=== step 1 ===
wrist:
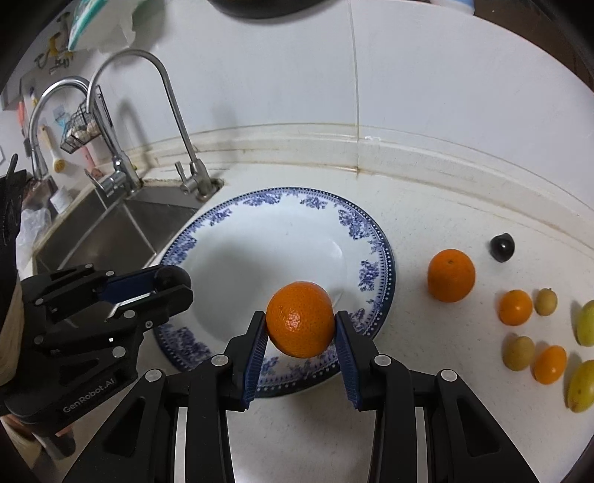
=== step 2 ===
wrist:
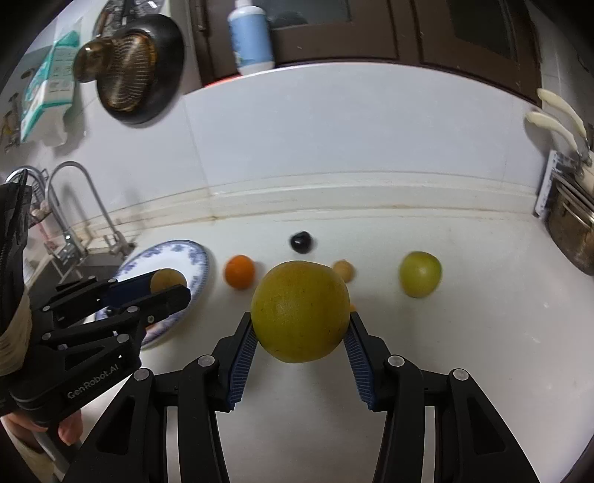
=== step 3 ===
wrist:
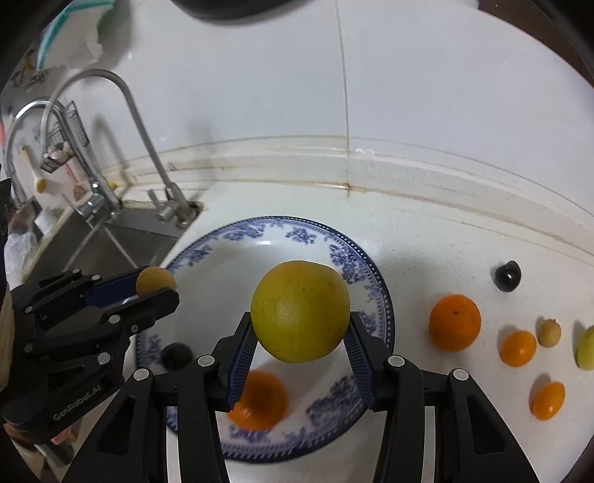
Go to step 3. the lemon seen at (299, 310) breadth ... 1.8 inches
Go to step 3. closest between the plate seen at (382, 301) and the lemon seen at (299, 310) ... the lemon
